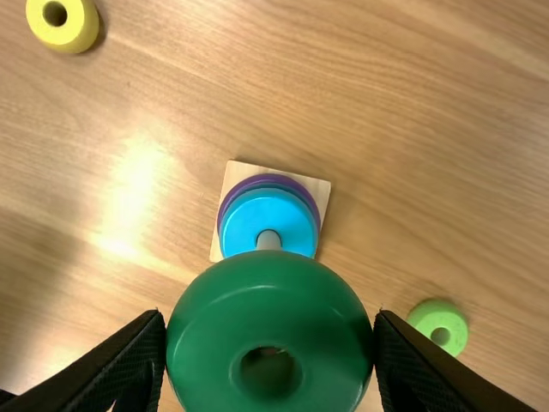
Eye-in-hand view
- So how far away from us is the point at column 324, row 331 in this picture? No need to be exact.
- Depth: 8cm.
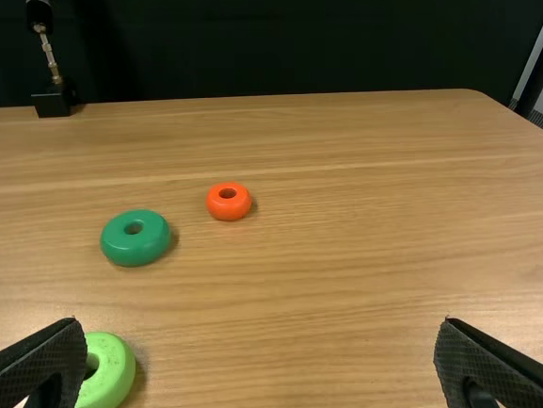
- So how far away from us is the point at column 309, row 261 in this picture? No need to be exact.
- Depth: 31cm.
